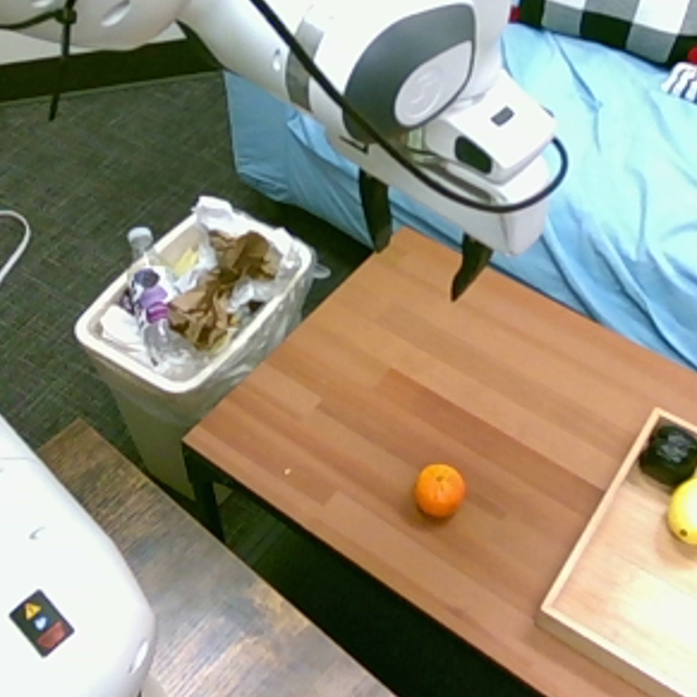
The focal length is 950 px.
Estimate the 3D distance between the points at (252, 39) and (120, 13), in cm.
22.9
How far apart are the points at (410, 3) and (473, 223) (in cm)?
22.2
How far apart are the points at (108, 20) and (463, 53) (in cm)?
27.2
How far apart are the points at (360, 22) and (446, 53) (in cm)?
5.8
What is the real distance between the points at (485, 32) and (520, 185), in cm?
11.5
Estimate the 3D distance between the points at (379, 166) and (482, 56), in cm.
15.9
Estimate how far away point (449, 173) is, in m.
0.734
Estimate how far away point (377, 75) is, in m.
0.563
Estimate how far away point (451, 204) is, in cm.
74.9
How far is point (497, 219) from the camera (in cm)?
72.0
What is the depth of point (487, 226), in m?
0.733
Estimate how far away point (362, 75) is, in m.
0.564
